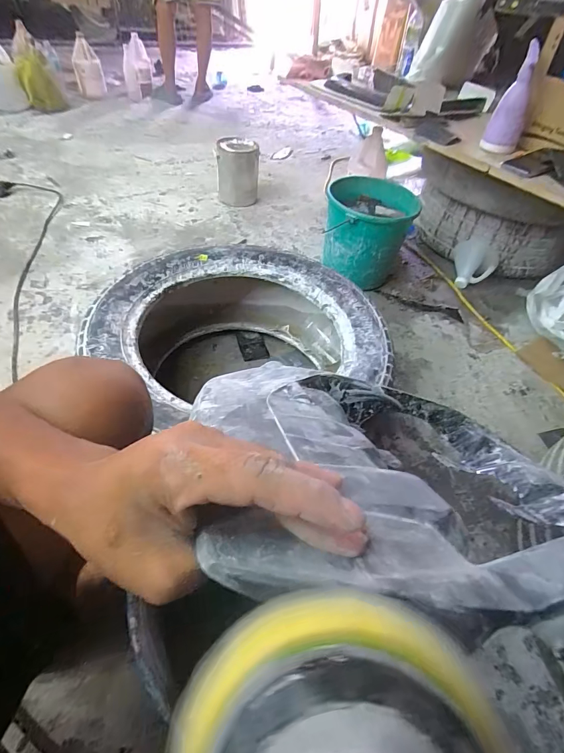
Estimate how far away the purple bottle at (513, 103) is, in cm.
91.2
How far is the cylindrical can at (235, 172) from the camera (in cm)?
148.5
